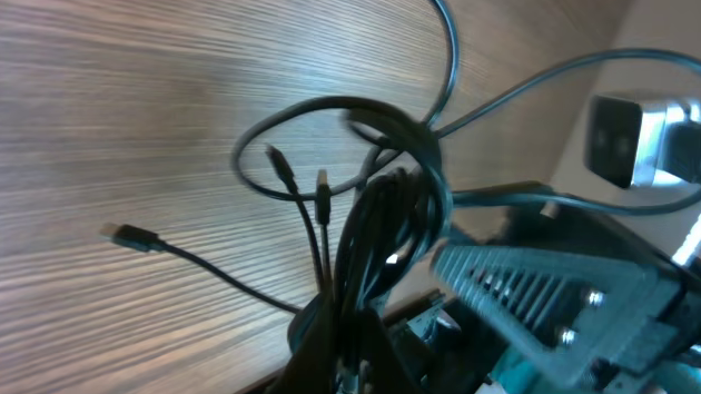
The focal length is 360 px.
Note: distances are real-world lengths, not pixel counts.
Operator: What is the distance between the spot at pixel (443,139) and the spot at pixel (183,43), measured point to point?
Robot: about 32.1 centimetres
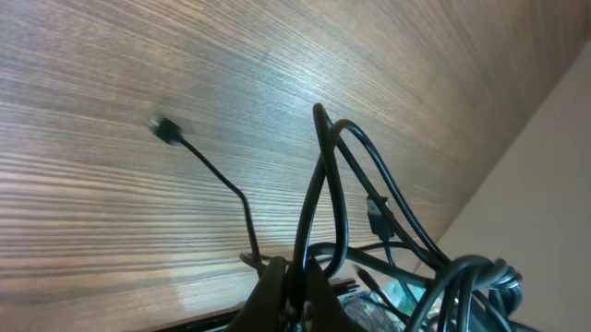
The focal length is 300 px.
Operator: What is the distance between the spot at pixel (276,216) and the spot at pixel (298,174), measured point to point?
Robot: about 6.4 centimetres
